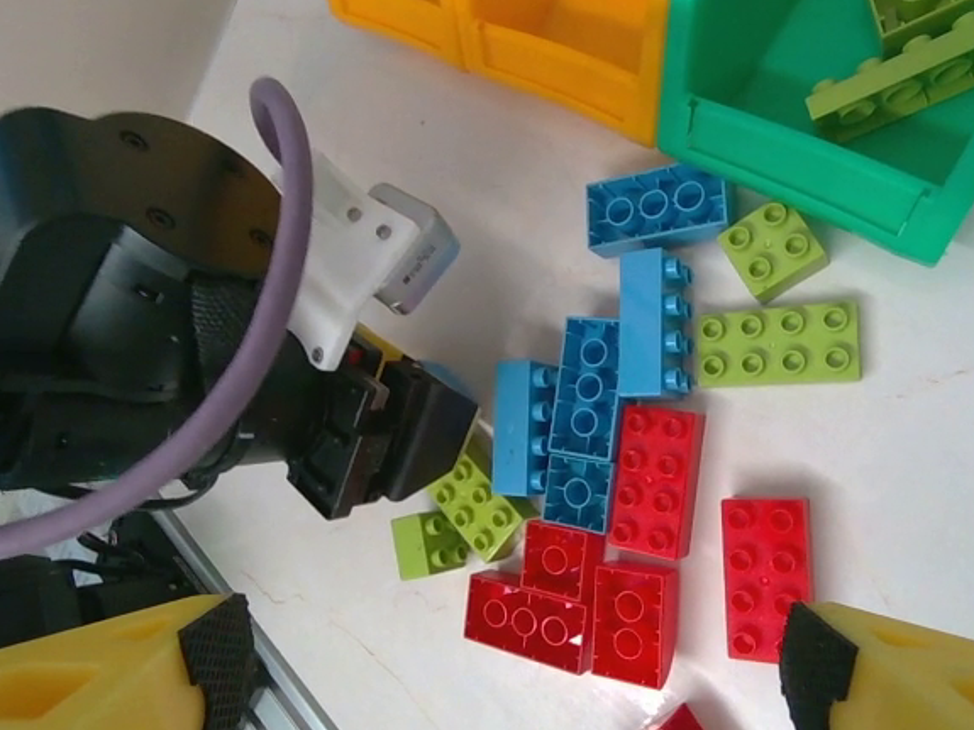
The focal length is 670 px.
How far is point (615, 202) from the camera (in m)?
0.30
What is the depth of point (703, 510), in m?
0.29
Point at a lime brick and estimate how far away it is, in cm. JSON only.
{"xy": [935, 70], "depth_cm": 23.9}
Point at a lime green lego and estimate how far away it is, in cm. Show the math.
Location: (780, 344)
Edge pixels: (698, 348), (858, 341)
Size in pixels = sqrt((858 - 698)**2 + (348 - 341)**2) = 160 px
Actual size ~ 6.2 cm
Depth = focal length * actual size / size in pixels = 670 * 6.2 / 160 = 26.0 cm
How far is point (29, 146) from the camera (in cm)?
14.9
